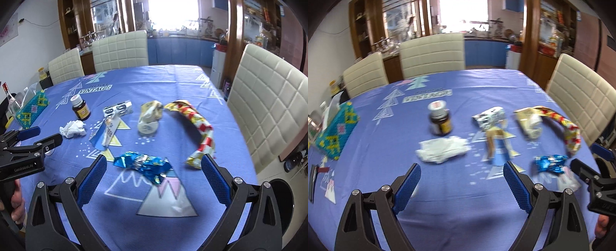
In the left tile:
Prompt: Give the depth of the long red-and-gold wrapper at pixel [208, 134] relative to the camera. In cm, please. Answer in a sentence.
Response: The long red-and-gold wrapper at pixel [208, 134] sits about 16.5 centimeters away.

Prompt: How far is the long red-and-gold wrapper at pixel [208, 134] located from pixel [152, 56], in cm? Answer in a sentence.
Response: I'd say 304.6 centimeters.

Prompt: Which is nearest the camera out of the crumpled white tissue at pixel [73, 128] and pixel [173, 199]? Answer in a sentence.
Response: The nearer one is pixel [173, 199].

